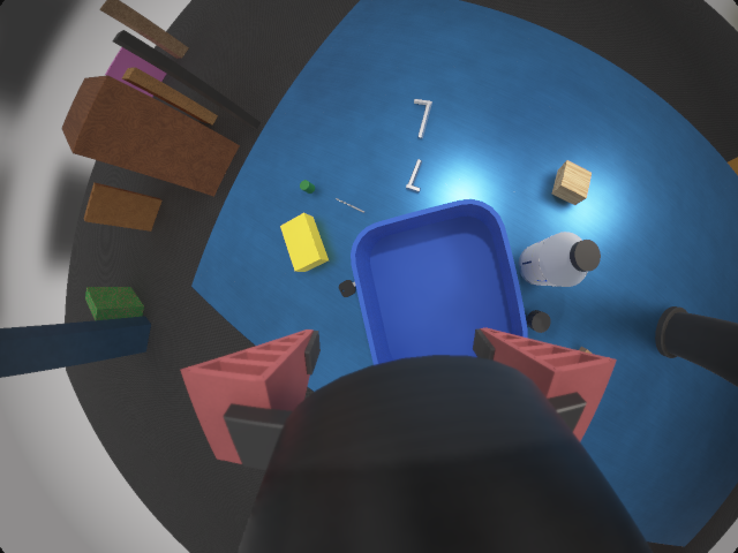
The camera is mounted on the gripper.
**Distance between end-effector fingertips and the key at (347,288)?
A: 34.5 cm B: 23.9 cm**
A: 34.5 cm

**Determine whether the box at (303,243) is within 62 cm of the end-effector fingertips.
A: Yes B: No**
A: Yes

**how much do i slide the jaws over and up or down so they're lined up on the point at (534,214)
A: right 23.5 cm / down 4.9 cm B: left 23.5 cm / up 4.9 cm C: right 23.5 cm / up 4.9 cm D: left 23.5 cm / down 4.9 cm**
C: right 23.5 cm / up 4.9 cm

